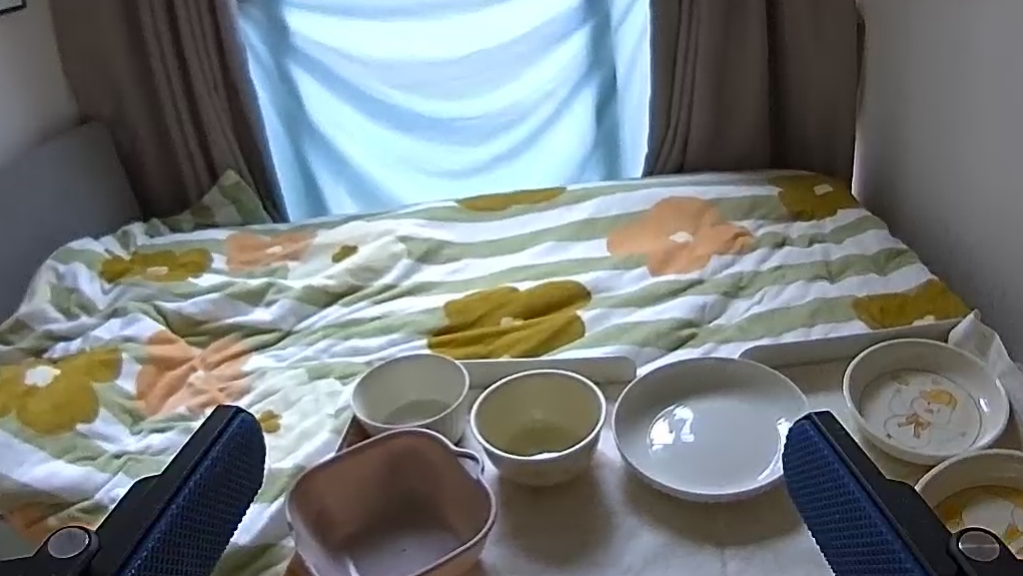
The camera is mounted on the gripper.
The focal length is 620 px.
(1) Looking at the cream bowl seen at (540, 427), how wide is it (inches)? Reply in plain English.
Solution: The true width of the cream bowl seen at (540, 427) is 4.4 in.
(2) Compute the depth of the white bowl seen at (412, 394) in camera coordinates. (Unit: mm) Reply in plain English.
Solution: From where the picture was taken, the white bowl seen at (412, 394) is about 605 mm away.
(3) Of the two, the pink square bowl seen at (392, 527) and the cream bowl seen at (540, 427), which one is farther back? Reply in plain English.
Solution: Of the pink square bowl seen at (392, 527) and the cream bowl seen at (540, 427), the one farther from the camera is the cream bowl.
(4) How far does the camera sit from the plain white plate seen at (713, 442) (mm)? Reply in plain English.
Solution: Measured from the camera, the plain white plate seen at (713, 442) is 524 mm away.
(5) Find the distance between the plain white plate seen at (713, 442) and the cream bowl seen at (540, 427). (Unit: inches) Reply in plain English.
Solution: The plain white plate seen at (713, 442) and the cream bowl seen at (540, 427) sit about 6.3 in from each other.
